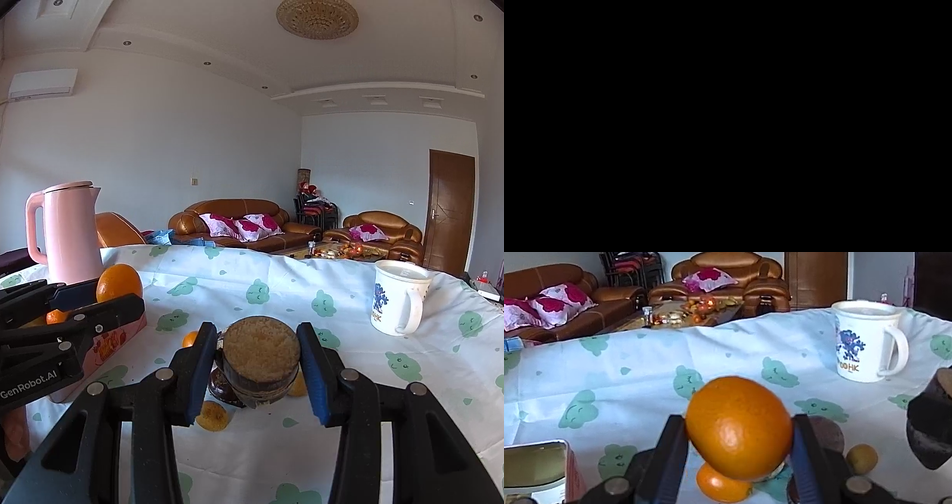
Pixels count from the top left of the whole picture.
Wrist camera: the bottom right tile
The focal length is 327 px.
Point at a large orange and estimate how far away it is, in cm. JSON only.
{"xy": [739, 435], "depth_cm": 10.1}
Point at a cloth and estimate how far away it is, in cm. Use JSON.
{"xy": [640, 382], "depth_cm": 40.5}
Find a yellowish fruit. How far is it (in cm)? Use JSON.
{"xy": [862, 458], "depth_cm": 24.1}
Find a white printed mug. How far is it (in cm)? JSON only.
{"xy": [870, 341], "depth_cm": 39.6}
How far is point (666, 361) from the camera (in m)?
0.429
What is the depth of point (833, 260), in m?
4.175
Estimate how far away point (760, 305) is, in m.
3.306
